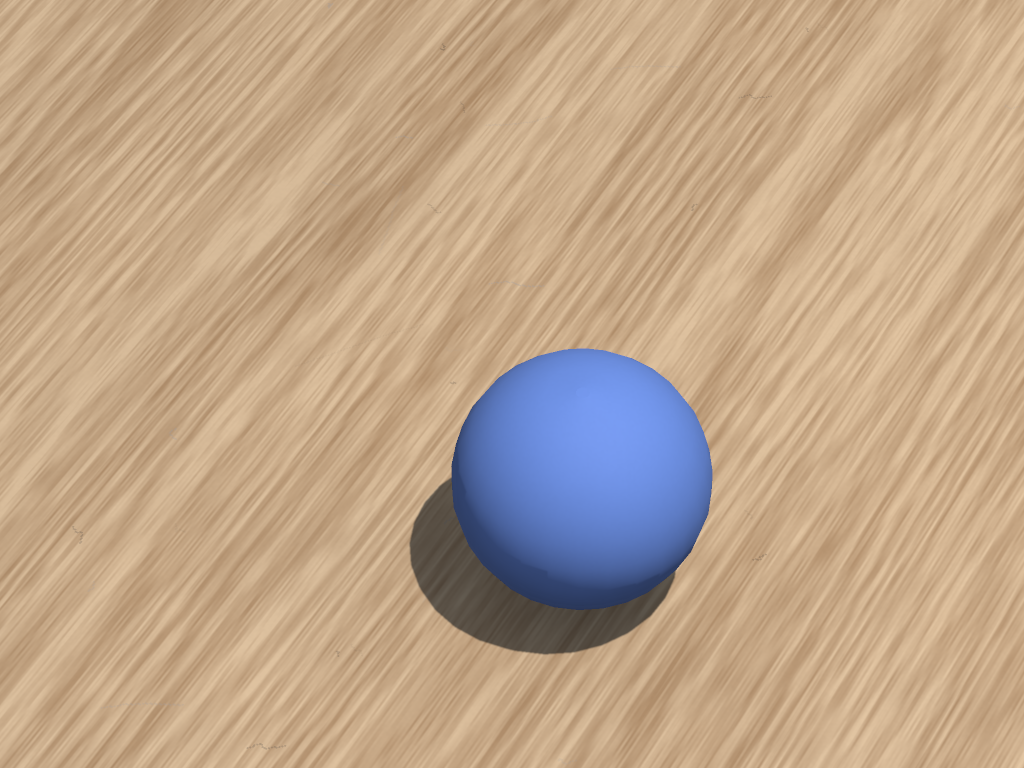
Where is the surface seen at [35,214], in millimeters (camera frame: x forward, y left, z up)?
(694, 97, 34)

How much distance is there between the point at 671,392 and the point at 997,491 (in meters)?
0.075

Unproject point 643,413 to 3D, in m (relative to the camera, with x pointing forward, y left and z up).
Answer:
(0.599, -0.023, -0.005)

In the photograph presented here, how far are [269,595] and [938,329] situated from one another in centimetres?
14.4

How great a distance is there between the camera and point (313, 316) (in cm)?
67.5

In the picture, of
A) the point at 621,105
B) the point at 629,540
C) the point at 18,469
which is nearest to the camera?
the point at 629,540

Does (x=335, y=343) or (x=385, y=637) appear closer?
(x=385, y=637)

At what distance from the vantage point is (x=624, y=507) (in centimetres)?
59.4

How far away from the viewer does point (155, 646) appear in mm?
622

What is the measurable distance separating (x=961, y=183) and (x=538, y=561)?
5.91 inches

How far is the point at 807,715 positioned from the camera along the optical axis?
0.610m

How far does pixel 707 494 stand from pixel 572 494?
2.9 centimetres

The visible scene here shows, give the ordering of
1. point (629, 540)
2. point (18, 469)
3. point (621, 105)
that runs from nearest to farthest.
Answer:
1. point (629, 540)
2. point (18, 469)
3. point (621, 105)

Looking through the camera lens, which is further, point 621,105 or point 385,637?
point 621,105

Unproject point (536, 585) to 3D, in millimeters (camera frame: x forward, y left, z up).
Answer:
(604, -4, -36)

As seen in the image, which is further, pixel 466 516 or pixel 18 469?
pixel 18 469

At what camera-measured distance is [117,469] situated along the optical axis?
25.56 inches

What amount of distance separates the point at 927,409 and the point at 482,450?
0.102 meters

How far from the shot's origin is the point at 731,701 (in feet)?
2.010

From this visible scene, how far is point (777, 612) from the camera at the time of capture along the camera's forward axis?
2.053 feet

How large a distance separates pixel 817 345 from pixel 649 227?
0.045 meters

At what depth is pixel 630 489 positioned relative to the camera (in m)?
0.594

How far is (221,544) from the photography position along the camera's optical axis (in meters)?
0.637
